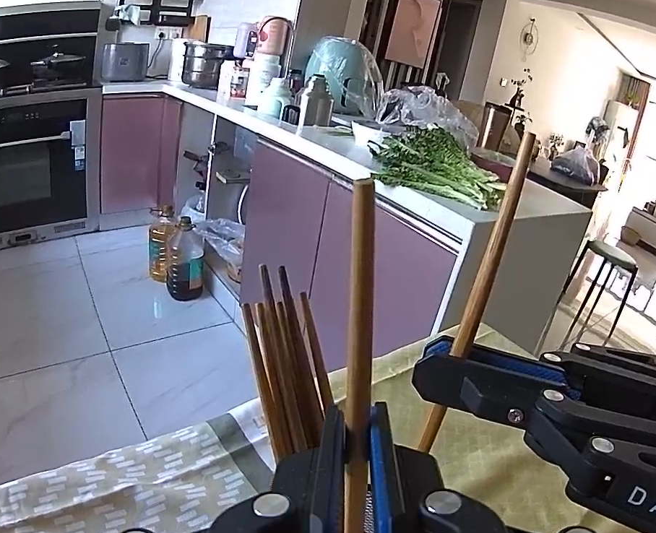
**What depth does the camera see the spot at pixel [167, 401] at? Tell me briefly.**
Approximately 1.30 m.

**The spot at pixel [113, 262] is how far from the camera? Tell me briefly.**
1.97 m from the camera.

**Is the gap between the camera and the spot at pixel [166, 32] smaller than 4 m?**
yes

**If I drew a straight line from the spot at pixel [525, 225] to the spot at pixel [167, 401], how long would it be? Tell me briefly.**
1.14 m or so.

**Which is the far one, the spot at pixel [83, 325] or the spot at pixel [525, 225]? Answer in a sentence.**
The spot at pixel [83, 325] is further.

**What is the distance between the spot at pixel [506, 27] and the spot at pixel [633, 321], measured point to point? Answer in a sentence.**
I'd say 3.20 m.

**Less than 7.5 m from the camera: is that where the spot at pixel [506, 27] is?**
yes

**What distance separates the spot at pixel [633, 321] from the camera? Answer in a sentence.**
Its depth is about 3.11 m.

